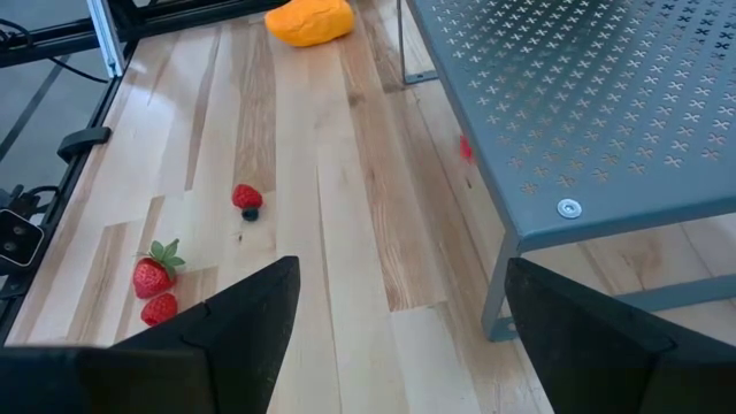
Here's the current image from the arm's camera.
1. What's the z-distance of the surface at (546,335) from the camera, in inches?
About 3.4 in
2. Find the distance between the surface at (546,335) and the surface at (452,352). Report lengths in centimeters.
About 17.8 cm
